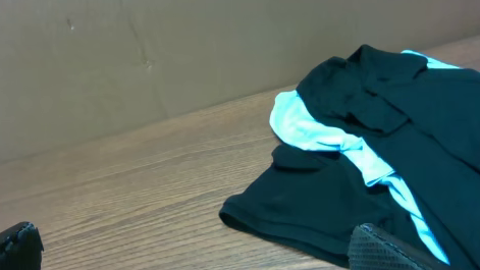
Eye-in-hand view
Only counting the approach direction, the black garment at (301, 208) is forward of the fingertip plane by 19 centimetres.
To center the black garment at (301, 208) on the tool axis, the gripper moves 10 centimetres to the right and 15 centimetres down.
